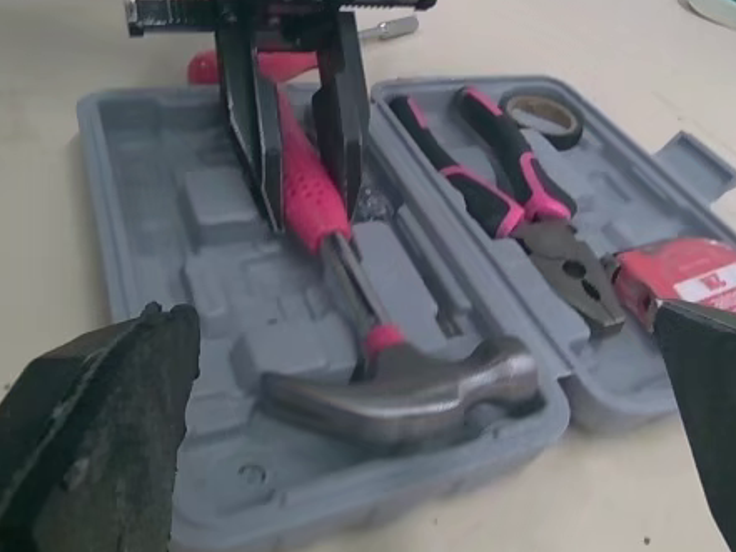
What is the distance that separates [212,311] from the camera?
0.203 metres

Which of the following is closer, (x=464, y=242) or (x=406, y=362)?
(x=406, y=362)

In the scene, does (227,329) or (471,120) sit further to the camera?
(471,120)

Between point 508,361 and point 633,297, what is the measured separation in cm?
7.6

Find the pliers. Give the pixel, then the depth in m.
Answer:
(519, 195), 0.262 m

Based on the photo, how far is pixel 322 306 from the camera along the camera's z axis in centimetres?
21.6

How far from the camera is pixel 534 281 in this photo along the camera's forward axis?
0.228 meters

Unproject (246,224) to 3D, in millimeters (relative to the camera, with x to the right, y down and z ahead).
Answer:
(-42, -18, 231)

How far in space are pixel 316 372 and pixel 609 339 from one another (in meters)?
0.102

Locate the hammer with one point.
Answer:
(386, 352)

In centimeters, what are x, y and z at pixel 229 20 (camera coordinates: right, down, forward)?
(-4.7, -8.7, 22.3)

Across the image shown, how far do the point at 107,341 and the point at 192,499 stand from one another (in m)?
0.100

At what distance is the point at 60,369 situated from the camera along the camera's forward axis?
7.0 cm

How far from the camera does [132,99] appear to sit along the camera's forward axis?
0.256 meters

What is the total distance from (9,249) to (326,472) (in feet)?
0.453

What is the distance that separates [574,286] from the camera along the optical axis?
0.746ft

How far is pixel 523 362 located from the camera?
0.187 meters

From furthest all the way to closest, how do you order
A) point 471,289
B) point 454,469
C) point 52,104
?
point 52,104, point 471,289, point 454,469

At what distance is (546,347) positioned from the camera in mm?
206
